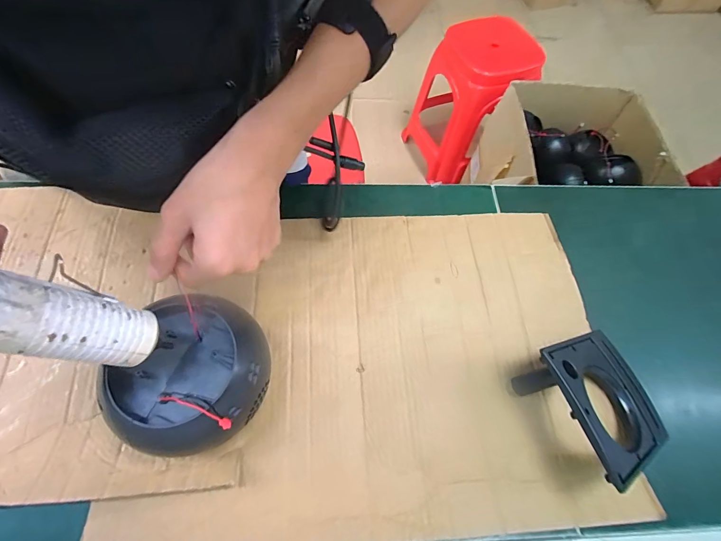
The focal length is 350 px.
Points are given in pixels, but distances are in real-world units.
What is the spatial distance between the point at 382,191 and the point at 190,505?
39.5cm

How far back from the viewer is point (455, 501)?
0.32 meters

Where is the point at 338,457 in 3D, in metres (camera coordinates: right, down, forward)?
(-0.021, 0.176, 0.334)

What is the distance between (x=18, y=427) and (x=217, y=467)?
0.632 ft

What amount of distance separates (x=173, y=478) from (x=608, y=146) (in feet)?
4.25

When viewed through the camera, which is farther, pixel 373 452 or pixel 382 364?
pixel 382 364

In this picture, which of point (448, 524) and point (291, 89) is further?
point (448, 524)

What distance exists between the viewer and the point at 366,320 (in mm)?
392

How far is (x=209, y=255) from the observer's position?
9.80 inches

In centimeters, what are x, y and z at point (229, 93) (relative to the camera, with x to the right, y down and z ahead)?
(-10.2, -13.8, 27.6)

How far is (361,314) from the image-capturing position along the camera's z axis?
0.40 meters

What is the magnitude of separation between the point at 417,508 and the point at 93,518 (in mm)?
281

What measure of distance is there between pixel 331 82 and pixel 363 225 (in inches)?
8.12

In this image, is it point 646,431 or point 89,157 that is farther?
point 646,431

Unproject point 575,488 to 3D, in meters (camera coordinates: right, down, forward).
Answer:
(0.197, 0.200, 0.325)

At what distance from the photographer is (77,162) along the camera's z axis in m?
0.26

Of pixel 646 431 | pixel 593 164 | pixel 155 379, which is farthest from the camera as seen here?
pixel 593 164

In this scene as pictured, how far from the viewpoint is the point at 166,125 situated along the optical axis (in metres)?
0.28

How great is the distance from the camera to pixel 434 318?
399mm

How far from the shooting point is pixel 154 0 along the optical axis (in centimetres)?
24.6

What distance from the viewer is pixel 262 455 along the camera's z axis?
1.084ft

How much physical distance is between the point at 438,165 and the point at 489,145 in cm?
31.9

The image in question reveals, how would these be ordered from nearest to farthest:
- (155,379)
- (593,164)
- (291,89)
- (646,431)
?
(291,89) → (155,379) → (646,431) → (593,164)
